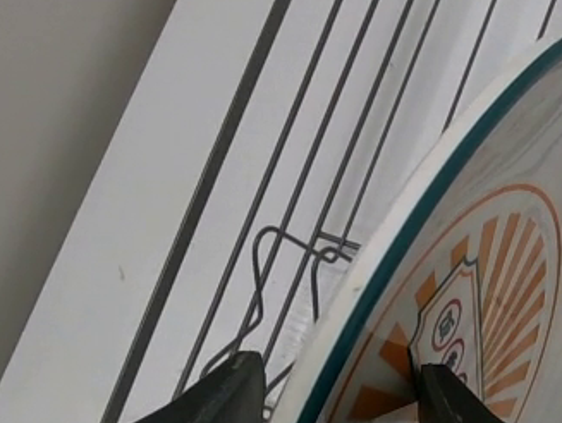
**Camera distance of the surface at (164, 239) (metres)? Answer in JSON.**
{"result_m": 0.419}

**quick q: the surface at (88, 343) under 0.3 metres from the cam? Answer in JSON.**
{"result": false}

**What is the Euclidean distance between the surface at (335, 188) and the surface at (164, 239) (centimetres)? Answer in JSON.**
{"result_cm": 11.0}

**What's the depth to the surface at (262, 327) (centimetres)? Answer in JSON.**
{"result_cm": 38.0}

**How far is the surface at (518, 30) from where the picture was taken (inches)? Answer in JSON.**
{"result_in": 15.0}

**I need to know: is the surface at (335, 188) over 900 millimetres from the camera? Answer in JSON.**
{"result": false}

